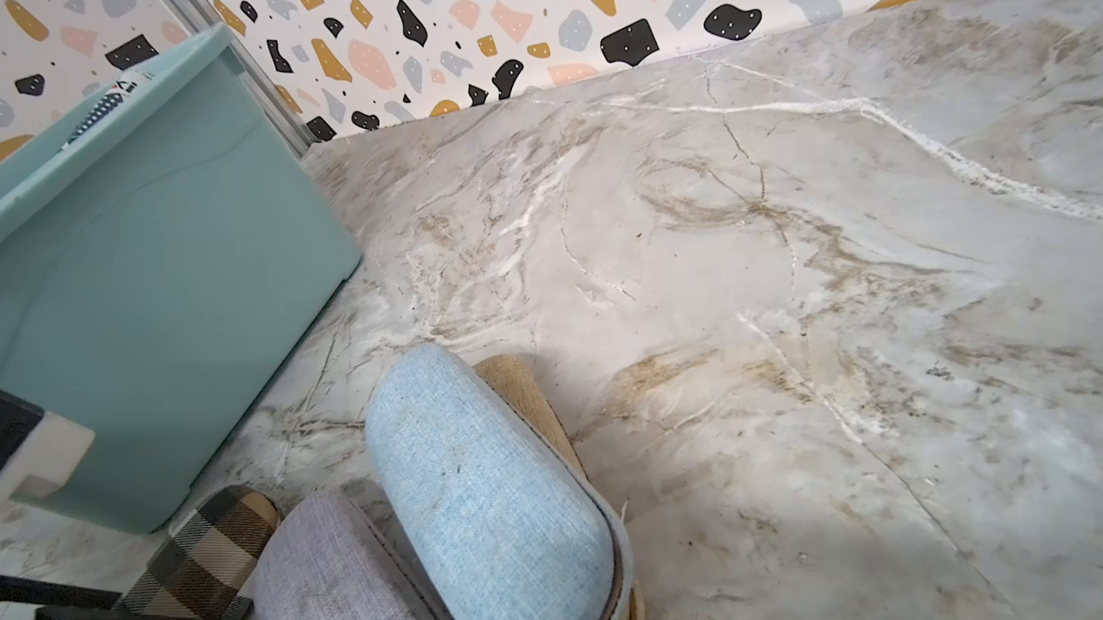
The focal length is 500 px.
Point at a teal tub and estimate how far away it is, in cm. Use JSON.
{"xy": [119, 279], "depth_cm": 29.9}
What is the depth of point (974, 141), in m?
0.264
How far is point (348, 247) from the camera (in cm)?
43.6
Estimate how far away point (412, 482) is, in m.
0.200
